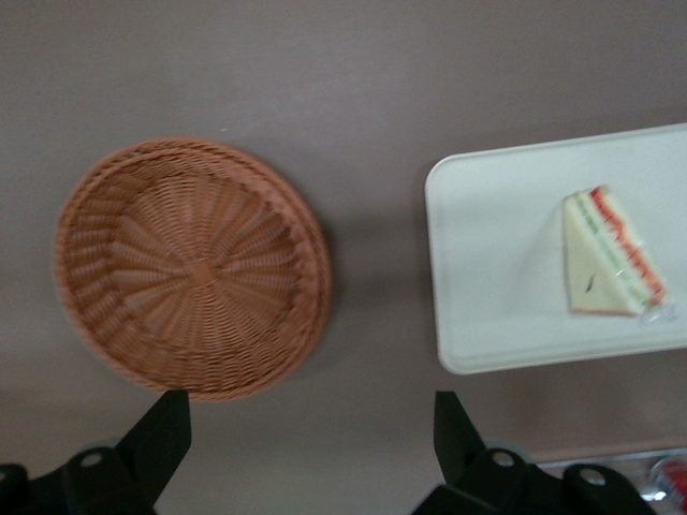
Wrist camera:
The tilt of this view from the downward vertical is 15 deg.
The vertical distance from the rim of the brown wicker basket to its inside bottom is 45 mm.
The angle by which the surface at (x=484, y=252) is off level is 1 deg.
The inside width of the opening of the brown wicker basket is 272 mm.
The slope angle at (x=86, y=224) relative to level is 61 deg.
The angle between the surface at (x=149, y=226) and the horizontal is 3 deg.
